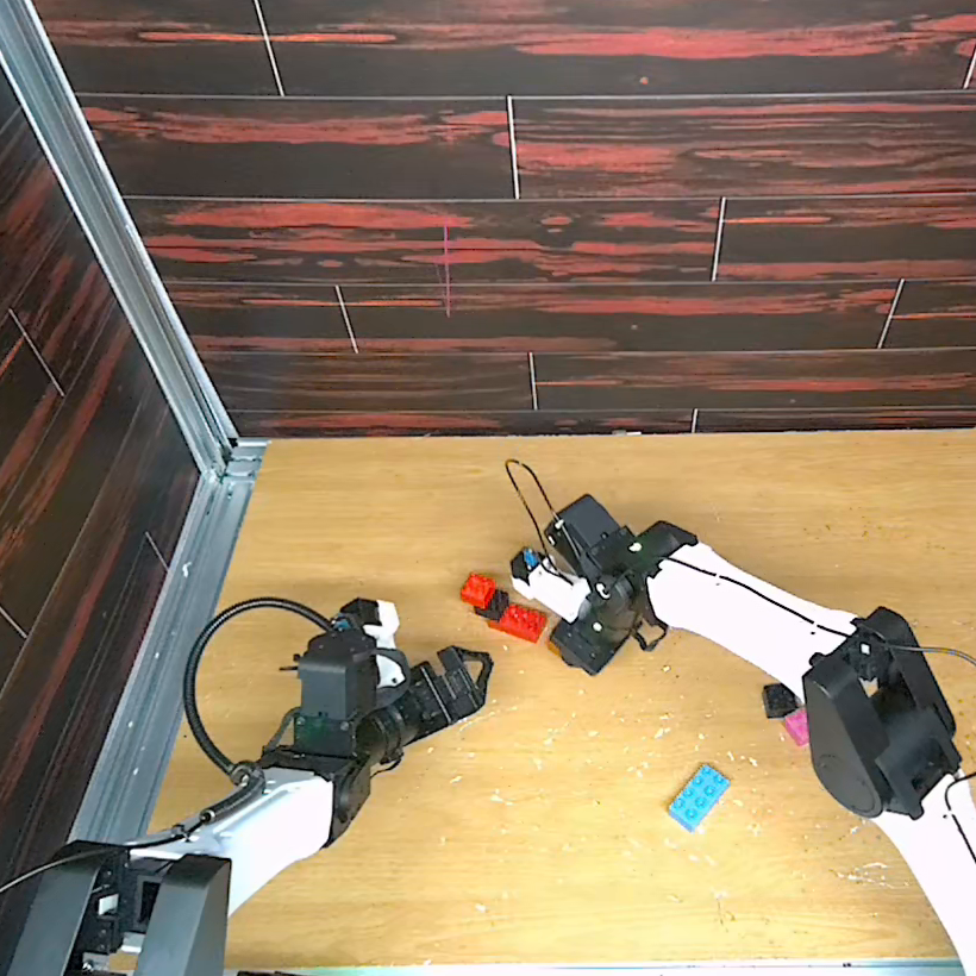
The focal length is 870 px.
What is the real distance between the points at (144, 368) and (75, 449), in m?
0.21
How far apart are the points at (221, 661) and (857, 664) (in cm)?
73.4
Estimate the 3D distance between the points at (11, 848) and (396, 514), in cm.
55.2
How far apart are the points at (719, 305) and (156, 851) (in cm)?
84.0
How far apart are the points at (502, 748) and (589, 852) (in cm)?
14.9
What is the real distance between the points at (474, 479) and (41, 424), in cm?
50.9
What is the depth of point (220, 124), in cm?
88.9
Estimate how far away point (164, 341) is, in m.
1.07
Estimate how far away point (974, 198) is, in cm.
95.8
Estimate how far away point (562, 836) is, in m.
0.89
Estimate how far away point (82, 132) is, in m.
0.90
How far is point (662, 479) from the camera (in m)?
1.20
